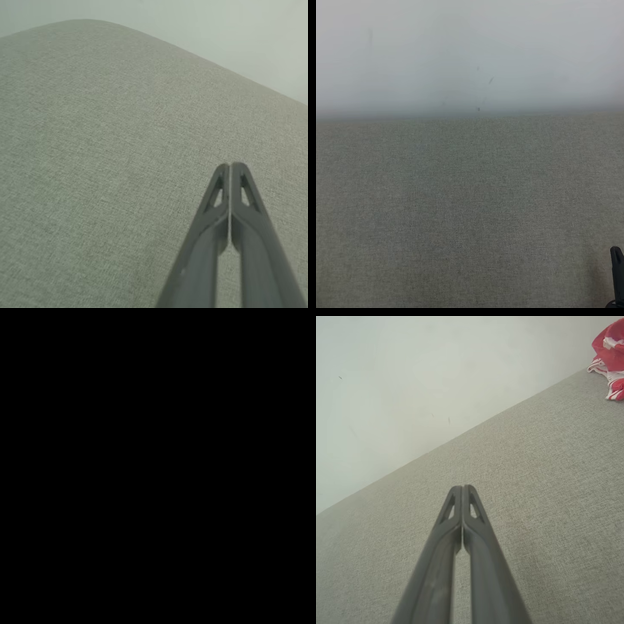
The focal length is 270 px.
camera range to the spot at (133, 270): 179 mm
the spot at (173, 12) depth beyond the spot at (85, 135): 353 mm
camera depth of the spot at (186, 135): 272 mm
